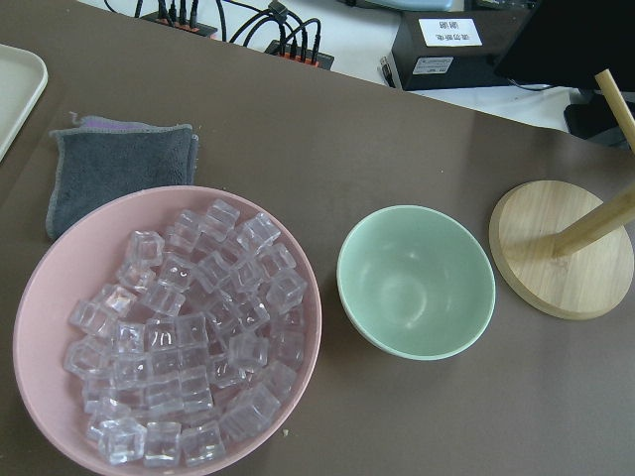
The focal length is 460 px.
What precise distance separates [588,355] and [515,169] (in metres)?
0.205

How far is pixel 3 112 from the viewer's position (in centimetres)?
45.9

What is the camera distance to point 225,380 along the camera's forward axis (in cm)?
33.7

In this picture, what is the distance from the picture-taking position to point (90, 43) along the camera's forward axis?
0.507 metres

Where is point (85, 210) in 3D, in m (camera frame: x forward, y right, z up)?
(0.418, -0.212, 0.024)

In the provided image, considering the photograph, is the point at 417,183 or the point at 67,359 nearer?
the point at 67,359

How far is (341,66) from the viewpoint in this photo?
2.181 feet

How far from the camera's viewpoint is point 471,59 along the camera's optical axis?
628 mm

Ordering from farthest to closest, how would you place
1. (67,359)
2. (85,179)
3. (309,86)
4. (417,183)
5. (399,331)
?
(309,86) > (417,183) > (85,179) > (399,331) > (67,359)

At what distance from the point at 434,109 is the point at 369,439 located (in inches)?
14.14

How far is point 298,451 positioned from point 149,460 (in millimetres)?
126

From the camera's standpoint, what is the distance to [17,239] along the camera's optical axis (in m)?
0.412

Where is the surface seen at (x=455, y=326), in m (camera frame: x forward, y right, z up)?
(0.389, 0.116, -0.077)

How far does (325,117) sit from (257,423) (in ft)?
1.089

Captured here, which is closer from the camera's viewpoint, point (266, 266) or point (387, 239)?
point (266, 266)

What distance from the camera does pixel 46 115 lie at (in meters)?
0.465

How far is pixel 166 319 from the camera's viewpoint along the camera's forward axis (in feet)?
1.176

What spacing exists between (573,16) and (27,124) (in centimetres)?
55.2

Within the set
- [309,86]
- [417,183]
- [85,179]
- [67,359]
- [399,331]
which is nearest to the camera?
[67,359]

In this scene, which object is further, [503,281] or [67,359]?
[503,281]

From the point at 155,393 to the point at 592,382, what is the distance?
0.382 meters

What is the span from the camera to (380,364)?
1.333 feet

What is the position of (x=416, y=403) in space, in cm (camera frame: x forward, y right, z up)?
(39.7, 8.4, -14.4)
